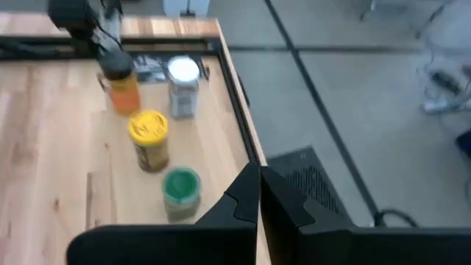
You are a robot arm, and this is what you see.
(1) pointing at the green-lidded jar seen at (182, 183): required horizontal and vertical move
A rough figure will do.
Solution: left by 7 cm / down by 9 cm
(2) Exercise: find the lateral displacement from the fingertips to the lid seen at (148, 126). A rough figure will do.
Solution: left by 12 cm
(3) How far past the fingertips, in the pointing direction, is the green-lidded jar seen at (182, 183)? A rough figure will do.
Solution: 14 cm
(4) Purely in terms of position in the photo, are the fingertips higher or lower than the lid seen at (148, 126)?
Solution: lower
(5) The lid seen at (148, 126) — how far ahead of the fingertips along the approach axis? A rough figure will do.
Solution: 19 cm
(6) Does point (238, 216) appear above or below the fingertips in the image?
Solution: below
